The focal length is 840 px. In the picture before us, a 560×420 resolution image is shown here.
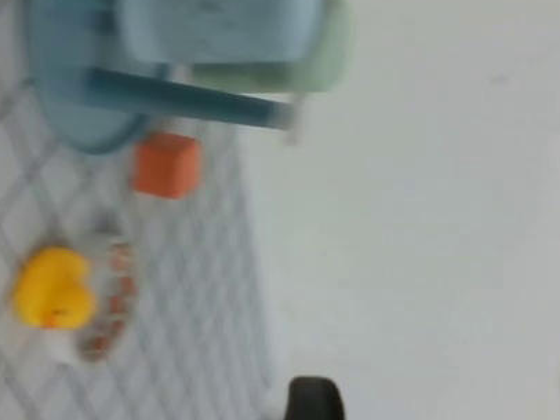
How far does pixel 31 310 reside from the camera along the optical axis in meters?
0.444

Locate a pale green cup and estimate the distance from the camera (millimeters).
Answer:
[323,50], 462 millimeters

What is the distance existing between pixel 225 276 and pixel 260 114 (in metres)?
0.357

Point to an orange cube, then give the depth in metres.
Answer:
[166,163], 0.553 metres

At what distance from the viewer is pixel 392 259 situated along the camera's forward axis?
31.67 inches

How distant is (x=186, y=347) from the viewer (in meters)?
0.721

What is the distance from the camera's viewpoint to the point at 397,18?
2.082 ft

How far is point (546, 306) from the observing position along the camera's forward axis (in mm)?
785

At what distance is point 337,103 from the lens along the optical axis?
0.703 m

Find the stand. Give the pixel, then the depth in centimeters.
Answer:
(75,73), 46.0 centimeters

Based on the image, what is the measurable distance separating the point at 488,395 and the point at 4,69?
66.4 centimetres

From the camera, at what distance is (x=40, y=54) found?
0.424 m

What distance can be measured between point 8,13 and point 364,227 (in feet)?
1.487

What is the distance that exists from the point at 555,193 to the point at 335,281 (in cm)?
24.5

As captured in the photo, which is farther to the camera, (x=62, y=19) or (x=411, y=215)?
(x=411, y=215)

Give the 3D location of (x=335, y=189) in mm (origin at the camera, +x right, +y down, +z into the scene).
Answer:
(51, -19, 767)

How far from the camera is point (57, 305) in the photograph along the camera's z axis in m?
0.446

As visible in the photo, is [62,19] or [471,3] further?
[471,3]

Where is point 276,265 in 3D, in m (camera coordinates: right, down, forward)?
(-0.004, 0.057, 0.864)

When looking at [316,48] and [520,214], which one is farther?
[520,214]
